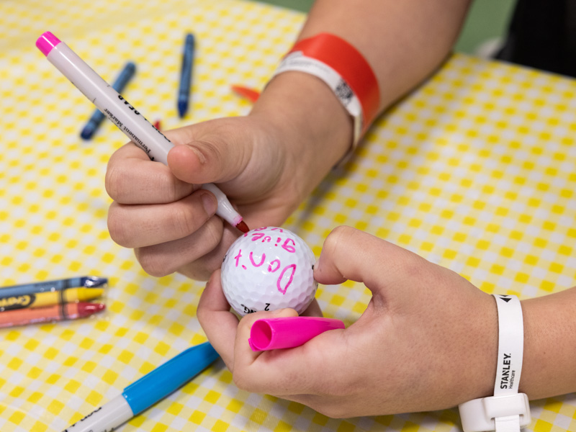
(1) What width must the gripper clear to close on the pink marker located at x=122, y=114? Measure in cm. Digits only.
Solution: 1
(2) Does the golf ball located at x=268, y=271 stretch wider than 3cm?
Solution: yes
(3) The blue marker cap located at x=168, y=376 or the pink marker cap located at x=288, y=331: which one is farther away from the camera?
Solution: blue marker cap
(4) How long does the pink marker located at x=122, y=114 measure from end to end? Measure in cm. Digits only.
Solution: 13
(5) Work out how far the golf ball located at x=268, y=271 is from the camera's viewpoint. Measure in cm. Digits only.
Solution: 35
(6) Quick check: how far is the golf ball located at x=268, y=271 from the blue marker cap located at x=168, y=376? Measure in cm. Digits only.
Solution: 7
